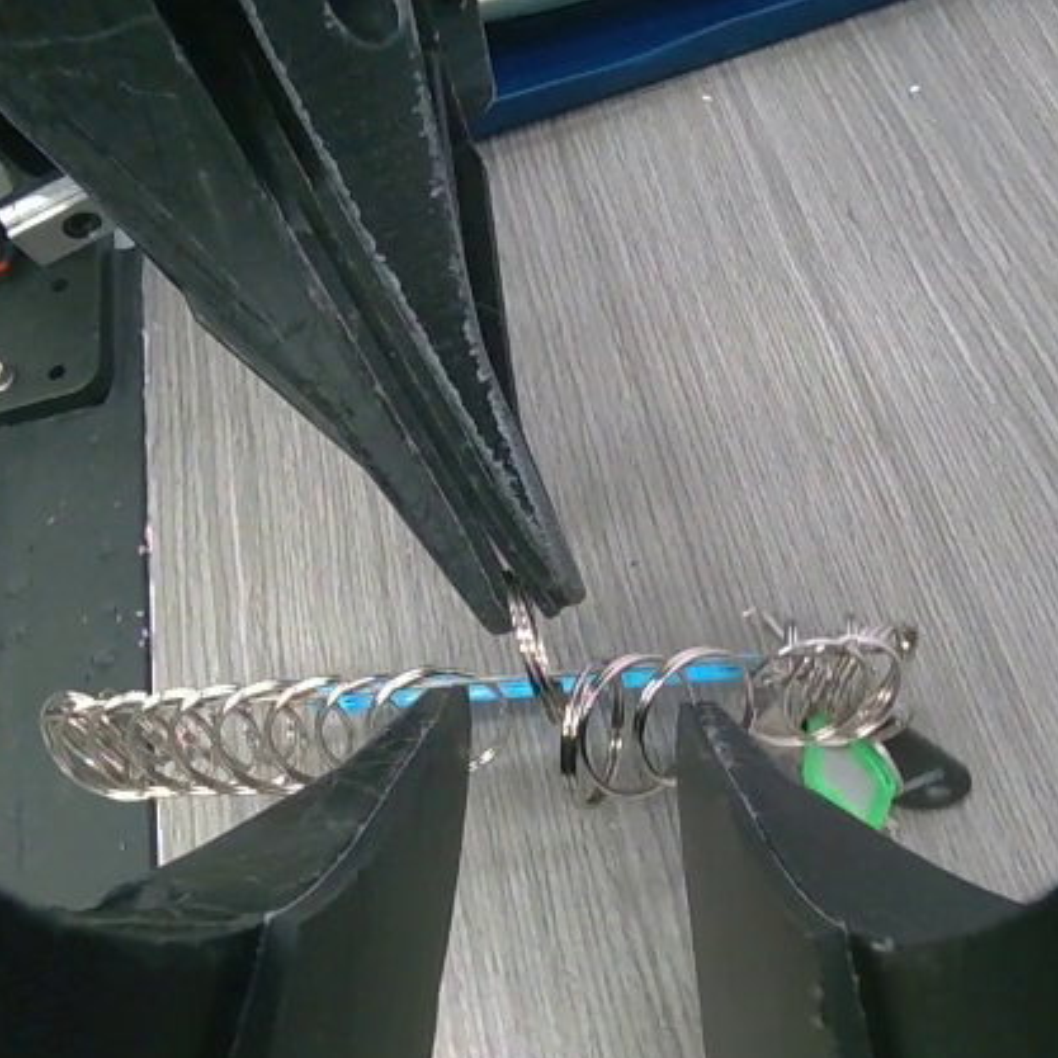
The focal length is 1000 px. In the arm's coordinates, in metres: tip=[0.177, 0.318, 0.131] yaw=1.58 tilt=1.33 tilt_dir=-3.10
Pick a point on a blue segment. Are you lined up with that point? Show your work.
Blue segment: pixel (594, 49)
Going straight down, the gripper lands at: (627, 875)
Error right in the picture ≈ -0.007 m
Error up in the picture ≈ 0.296 m
Picture right, in the arm's axes = (cos(yaw), sin(yaw)) = (cos(1.58), sin(1.58)) = (-0.009, 1.000)
Picture up, in the arm's axes = (-sin(yaw), cos(yaw)) = (-1.000, -0.009)
Move = error right × picture right + error up × picture up = -0.007 × (-0.009, 1.000) + 0.296 × (-1.000, -0.009) = (-0.296, -0.010) m
New position = tip + move = (0.177, 0.318) + (-0.296, -0.010) = (-0.119, 0.308) m
Length of the move = √((-0.296)² + (-0.010)²) = 0.296 m
Lined up (within 0.02 m)? 0.296 ≥ 0.02, so no
